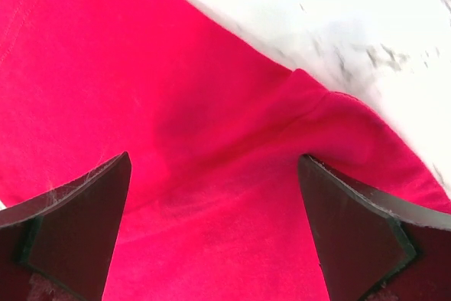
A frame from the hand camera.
Compute the distance along the gripper's forward axis from the finger tips to the red cloth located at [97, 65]. In mm, please. No need to be exact. Return JSON. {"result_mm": 57}
Is the red cloth rightward of where the gripper currently is? Return JSON. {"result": false}
